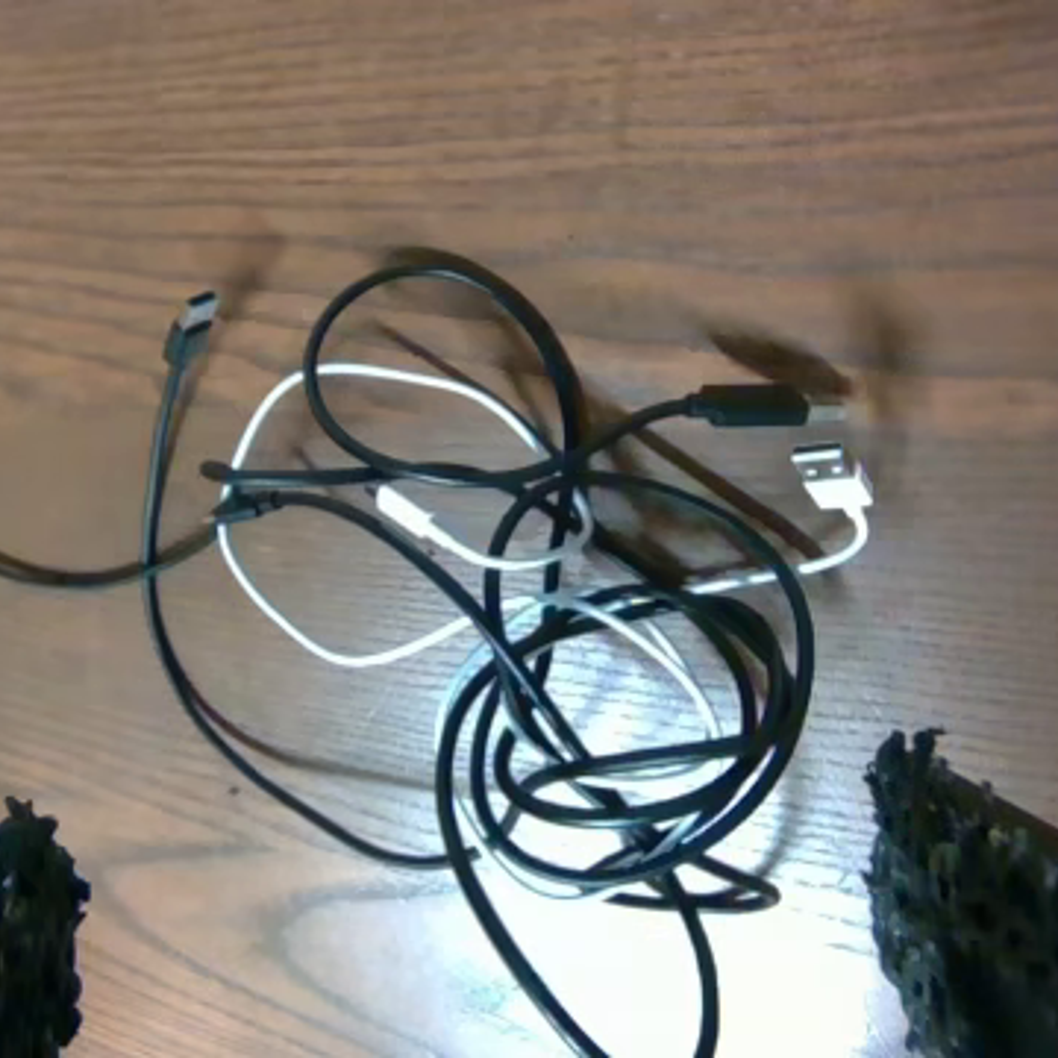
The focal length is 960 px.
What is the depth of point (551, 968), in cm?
35.4
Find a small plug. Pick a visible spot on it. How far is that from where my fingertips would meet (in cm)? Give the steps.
Where the fingertips would meet: pixel (432, 875), depth ≈ 9.5 cm
Small plug: pixel (833, 471), depth ≈ 26.0 cm
Ahead = object depth - fingertip depth = 26.0 - 9.5 = 16.5 cm
Right of the fingertips ≈ 10.9 cm
Down from the fingertips ≈ -4.9 cm
Distance = sqrt(ahead^2 + right^2 + down^2) = sqrt(16.5^2 + 10.9^2 + (-4.9)^2) = 20.4 cm
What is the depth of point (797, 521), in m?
0.290
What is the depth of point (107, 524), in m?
0.397
